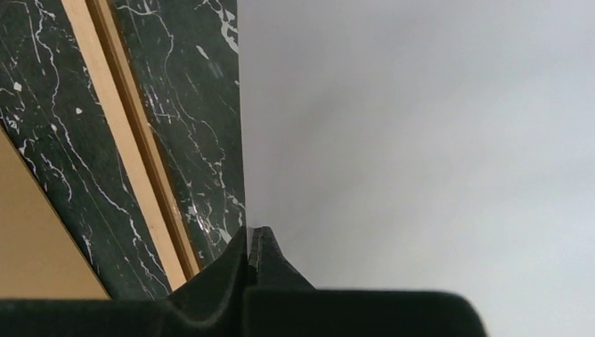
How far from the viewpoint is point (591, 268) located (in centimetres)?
23.2

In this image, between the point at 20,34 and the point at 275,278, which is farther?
the point at 20,34

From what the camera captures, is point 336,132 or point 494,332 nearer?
point 336,132

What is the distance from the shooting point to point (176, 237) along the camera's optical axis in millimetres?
266

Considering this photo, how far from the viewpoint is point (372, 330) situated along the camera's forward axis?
31mm

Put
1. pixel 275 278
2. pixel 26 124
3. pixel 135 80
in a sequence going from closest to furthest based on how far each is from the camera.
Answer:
pixel 275 278
pixel 135 80
pixel 26 124

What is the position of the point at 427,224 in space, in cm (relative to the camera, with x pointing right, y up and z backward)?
(7.8, -3.4, -23.8)

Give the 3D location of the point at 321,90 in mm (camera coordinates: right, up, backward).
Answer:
(13, 43, -221)

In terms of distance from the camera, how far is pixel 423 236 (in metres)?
0.24

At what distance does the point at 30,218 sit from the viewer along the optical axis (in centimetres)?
29.3

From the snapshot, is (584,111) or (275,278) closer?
(275,278)

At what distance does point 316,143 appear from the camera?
0.760 feet

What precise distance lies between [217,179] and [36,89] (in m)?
0.14

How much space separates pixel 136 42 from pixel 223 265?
0.19m

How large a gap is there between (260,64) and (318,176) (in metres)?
0.07

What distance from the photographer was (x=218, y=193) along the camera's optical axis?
0.858 feet

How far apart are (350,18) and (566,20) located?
101 millimetres

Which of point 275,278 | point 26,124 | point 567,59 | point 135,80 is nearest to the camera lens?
point 275,278

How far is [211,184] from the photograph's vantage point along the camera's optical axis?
260 millimetres

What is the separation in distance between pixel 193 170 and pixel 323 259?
0.11 m

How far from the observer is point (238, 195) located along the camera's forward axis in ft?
0.85

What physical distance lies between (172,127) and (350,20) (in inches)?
5.05

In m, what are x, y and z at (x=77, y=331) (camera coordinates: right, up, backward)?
(-0.018, -0.013, -0.030)
